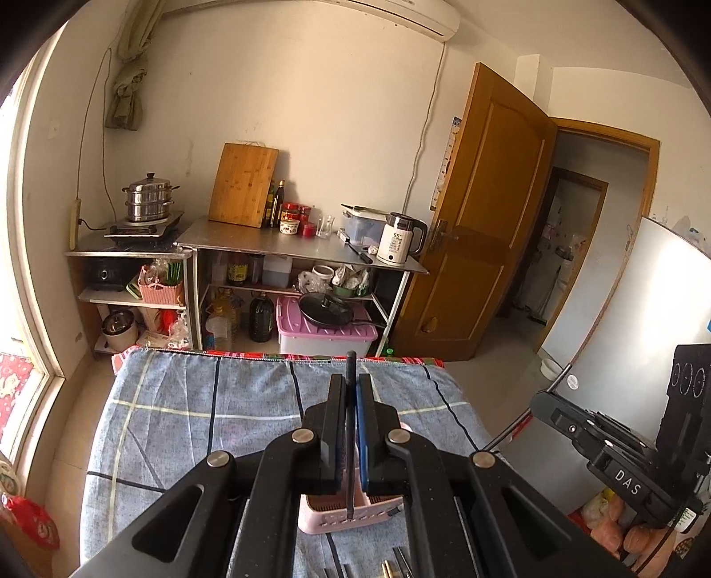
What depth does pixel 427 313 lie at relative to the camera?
5.479 ft

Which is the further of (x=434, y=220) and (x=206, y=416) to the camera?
(x=434, y=220)

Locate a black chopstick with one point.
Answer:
(351,445)

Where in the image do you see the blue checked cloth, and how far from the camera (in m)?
(201, 422), 0.393 m

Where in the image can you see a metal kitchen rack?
(289, 244)

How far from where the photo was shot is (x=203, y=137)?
110.1cm

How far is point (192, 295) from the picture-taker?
3.628 ft

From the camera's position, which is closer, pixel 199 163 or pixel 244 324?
pixel 199 163

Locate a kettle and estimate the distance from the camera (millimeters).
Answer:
[400, 238], 1236 millimeters

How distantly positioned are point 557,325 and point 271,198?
2853mm

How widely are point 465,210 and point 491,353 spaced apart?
4.883 feet

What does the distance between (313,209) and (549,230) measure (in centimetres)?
307.5

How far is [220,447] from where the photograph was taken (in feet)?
1.189

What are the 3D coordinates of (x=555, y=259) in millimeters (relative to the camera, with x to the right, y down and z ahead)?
(2838, -723, 3001)

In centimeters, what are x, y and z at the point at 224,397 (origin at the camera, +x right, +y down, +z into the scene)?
(-23.8, 16.2, 45.3)

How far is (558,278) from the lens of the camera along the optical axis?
3.132 m

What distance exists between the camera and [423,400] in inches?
22.94

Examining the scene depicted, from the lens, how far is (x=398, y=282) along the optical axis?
4.696ft

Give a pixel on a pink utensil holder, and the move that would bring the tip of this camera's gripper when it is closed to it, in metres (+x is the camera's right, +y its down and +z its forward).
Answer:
[320, 522], offset (-0.040, 0.231, 0.136)

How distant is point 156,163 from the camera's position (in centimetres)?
106.8

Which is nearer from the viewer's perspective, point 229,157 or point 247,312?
point 229,157

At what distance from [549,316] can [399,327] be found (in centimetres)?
308.0

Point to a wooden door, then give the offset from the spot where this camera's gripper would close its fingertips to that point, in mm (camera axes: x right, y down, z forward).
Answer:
[484,212], offset (765, -603, 1245)
